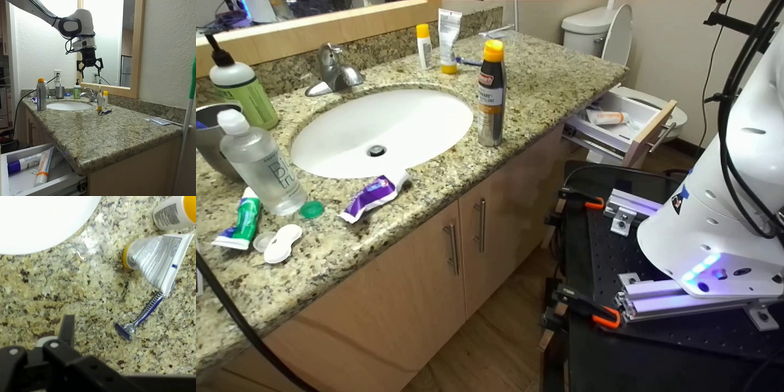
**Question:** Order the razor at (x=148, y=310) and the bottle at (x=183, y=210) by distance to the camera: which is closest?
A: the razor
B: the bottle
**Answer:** B

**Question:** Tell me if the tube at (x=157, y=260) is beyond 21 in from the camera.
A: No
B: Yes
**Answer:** A

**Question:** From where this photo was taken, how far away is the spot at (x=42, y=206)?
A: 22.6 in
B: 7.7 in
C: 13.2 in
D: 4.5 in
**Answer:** C

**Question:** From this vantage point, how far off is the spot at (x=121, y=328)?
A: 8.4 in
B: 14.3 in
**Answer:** B

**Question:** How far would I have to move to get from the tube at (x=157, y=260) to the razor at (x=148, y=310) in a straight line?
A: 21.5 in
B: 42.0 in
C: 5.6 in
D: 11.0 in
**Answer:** C

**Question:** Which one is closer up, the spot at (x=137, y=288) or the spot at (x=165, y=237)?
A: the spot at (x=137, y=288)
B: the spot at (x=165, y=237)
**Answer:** B

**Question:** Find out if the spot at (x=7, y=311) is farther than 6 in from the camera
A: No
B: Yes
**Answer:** B

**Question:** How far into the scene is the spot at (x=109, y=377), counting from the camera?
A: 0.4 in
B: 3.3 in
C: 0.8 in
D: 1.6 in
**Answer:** B

